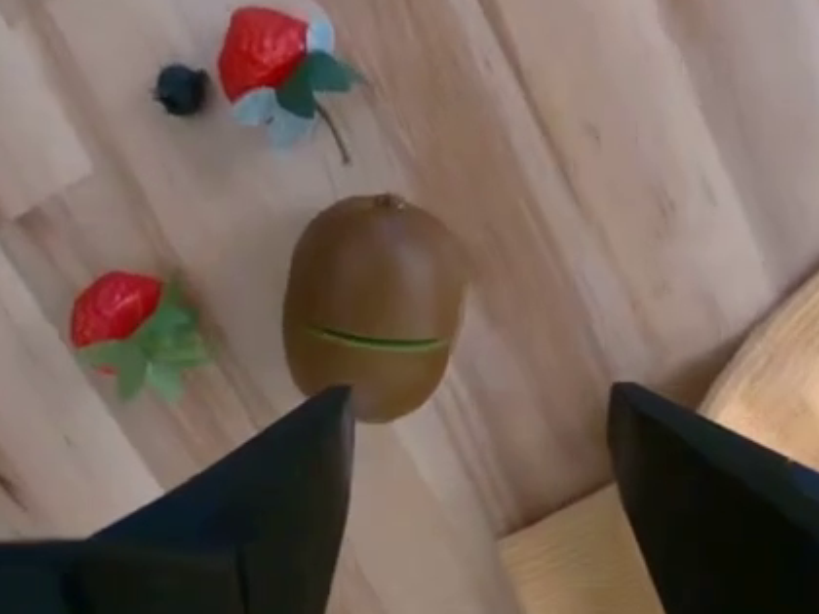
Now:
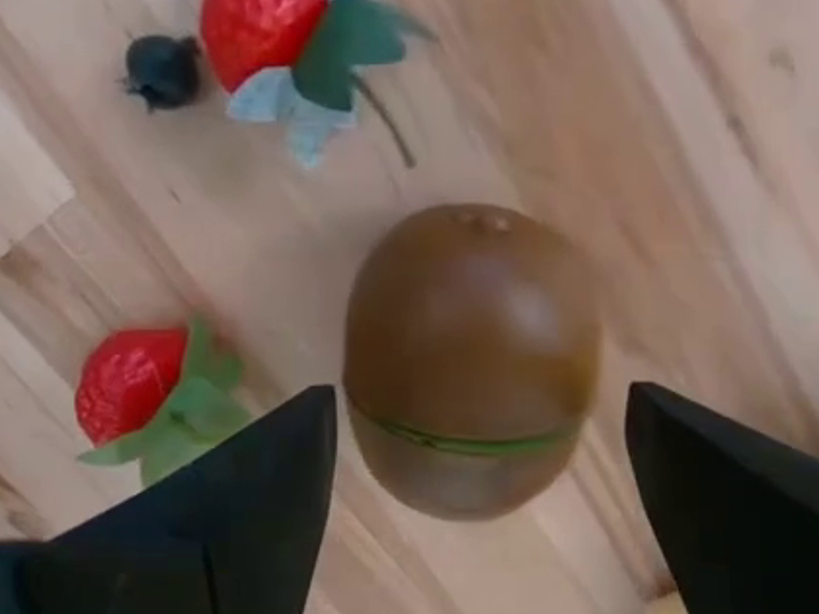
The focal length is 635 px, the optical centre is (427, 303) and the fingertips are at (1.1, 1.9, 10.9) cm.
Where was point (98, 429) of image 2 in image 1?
[88, 338]
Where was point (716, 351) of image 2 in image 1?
[551, 328]
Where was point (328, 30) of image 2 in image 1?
[304, 69]
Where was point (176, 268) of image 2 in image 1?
[159, 234]
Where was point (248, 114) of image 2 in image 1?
[242, 117]
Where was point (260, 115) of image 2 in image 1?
[250, 120]
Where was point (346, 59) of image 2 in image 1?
[313, 87]
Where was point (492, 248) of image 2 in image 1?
[395, 216]
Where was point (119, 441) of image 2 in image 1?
[105, 348]
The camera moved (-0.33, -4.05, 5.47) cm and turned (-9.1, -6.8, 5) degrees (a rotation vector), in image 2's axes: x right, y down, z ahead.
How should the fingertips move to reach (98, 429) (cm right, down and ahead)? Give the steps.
Same point in image 1: (88, 338)
Lens distortion: small
With the camera's turn undone = (88, 338) rotated by (9.1, 6.8, -5) degrees = (179, 262)
Disparity in y = 262 - 429 = -167 px
Pixels from centre = 262 - 303 = -41 px
Depth = (focal length × move down - pixels from centre × move ahead) / disparity = (635 × (-4.05) - (-41) × 5.47) / (-167) = (-2571.75 - (-224.27)) / (-167) = -2347.48 / (-167) = 14.1 cm
Right of the camera = (x - centre x) × depth / focal length = (98 - 427) × 14.1 / 635 = -7.3 cm
Down from the camera = (y - centre y) × depth / focal length = (429 - 303) × 14.1 / 635 = 2.8 cm
Offset = (right, down, depth) - fingertips = (-7.3, 2.8, 14.1) - (1.1, 1.9, 10.9) = (-8.4, 0.9, 3.2) cm
Between the fingers? no
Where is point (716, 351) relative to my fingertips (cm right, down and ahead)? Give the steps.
Same point in image 1: (551, 328)
Lens distortion: small
With the camera's turn undone = (551, 328) rotated by (9.1, 6.8, -5) degrees = (630, 211)
Disparity in y = 211 - 351 = -140 px
Pixels from centre = 211 - 303 = -92 px
Depth = (focal length × move down - pixels from centre × move ahead) / disparity = (635 × (-4.05) - (-92) × 5.47) / (-140) = (-2571.75 - (-503.24)) / (-140) = -2068.51 / (-140) = 14.8 cm
Right of the camera = (x - centre x) × depth / focal length = (716 - 427) × 14.8 / 635 = 6.7 cm
Down from the camera = (y - centre y) × depth / focal length = (351 - 303) × 14.8 / 635 = 1.1 cm
Offset = (right, down, depth) - fingertips = (6.7, 1.1, 14.8) - (1.1, 1.9, 10.9) = (5.6, -0.8, 3.9) cm
Between the fingers? no
